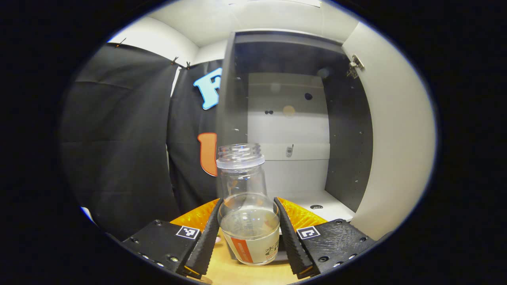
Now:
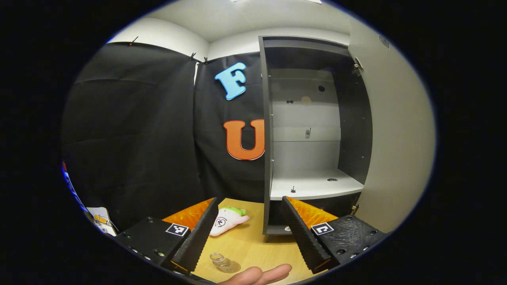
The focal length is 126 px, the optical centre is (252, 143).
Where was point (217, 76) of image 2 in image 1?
[196, 83]
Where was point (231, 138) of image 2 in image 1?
[205, 152]
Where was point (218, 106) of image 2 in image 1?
[194, 116]
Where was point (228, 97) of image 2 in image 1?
[205, 106]
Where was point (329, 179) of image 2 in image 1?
[313, 206]
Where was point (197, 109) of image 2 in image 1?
[173, 117]
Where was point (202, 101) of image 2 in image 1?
[179, 110]
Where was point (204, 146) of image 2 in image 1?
[177, 159]
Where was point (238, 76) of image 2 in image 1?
[217, 82]
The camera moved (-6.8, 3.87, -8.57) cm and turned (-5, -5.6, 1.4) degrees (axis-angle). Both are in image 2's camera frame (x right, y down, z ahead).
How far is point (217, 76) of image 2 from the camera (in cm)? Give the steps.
Same point in image 1: (196, 83)
Lens distortion: too large to triangulate
Estimated depth ≈ 82.3 cm
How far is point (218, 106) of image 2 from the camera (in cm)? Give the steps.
Same point in image 1: (194, 116)
Lens distortion: too large to triangulate
Estimated depth ≈ 82.9 cm
